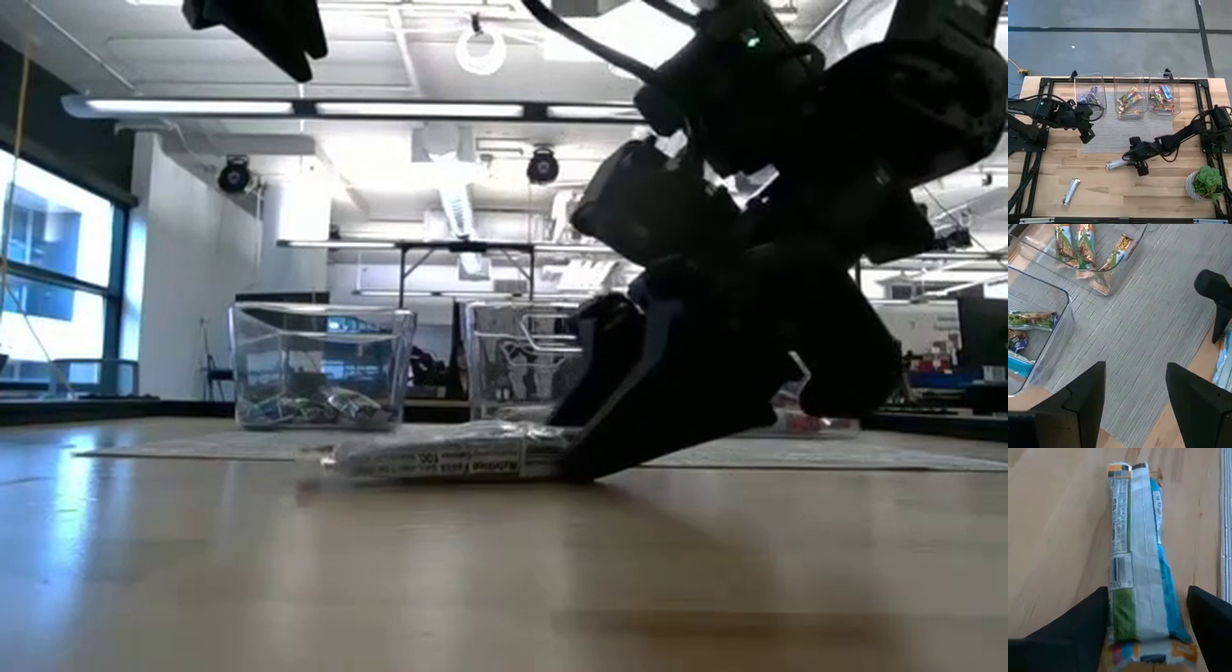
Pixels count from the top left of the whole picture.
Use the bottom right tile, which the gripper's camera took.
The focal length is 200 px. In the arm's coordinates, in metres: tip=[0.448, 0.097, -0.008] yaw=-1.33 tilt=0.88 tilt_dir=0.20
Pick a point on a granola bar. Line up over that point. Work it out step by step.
Granola bar: at (1138, 572)
Where the gripper would land: (1149, 594)
Error right in the image: about -0.008 m
Error up in the image: about 0.003 m
Image right, in the arm's axes = (cos(yaw), sin(yaw)) = (cos(-1.33), sin(-1.33)) = (0.238, -0.971)
Image up, in the arm's axes = (-sin(yaw), cos(yaw)) = (0.971, 0.238)
Move = error right * image right + error up * image up = -0.008 * (0.238, -0.971) + 0.003 * (0.971, 0.238) = (0.001, 0.008) m
New position = tip + move = (0.448, 0.097) + (0.001, 0.008) = (0.449, 0.105) m
Length of the move = sqrt(0.001^2 + 0.008^2) = 0.008 m
Lined up before the move (within 0.02 m)? 0.008 < 0.02, so yes
